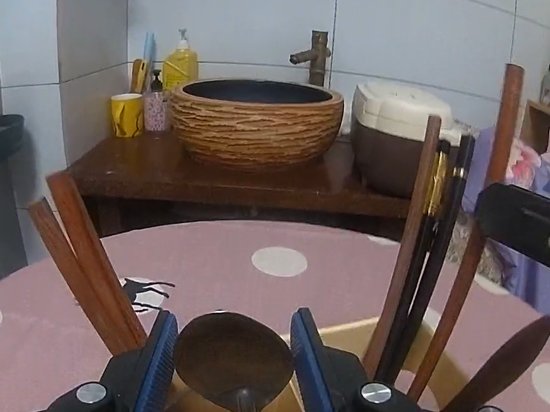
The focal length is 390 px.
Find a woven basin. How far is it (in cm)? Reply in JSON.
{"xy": [242, 125], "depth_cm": 69.2}
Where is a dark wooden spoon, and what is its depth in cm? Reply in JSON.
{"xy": [228, 357], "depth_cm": 10.8}
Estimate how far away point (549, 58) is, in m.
0.90
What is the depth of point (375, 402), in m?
0.07
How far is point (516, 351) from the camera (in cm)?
11.2
